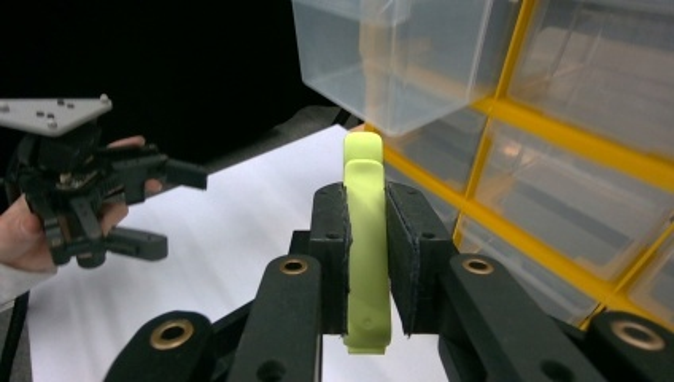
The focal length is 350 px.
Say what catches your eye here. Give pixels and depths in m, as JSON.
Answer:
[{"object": "slim lime-green plastic clip", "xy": [364, 239], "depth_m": 0.095}]

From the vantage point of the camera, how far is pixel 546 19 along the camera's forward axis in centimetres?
20.3

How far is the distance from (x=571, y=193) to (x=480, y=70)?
4.03 inches

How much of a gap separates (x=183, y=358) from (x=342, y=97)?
21.7 centimetres

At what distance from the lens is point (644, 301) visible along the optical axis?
21.6 centimetres

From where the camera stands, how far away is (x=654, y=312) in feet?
0.70

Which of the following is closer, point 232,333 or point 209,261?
point 232,333

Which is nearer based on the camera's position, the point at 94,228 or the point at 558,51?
the point at 558,51

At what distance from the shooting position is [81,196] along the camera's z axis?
277 mm

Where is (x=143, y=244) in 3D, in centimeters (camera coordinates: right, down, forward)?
(-14.3, 4.0, 25.6)

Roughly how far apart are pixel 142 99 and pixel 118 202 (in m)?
1.16

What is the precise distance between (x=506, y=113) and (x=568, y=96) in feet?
0.12

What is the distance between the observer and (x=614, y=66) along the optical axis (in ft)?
0.62

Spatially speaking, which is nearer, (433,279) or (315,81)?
(433,279)

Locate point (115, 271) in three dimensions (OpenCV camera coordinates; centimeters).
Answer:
(-26.0, 9.5, 40.3)

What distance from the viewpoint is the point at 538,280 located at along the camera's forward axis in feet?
0.88

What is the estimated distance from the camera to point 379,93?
0.698 ft

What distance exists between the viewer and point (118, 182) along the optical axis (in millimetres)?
306
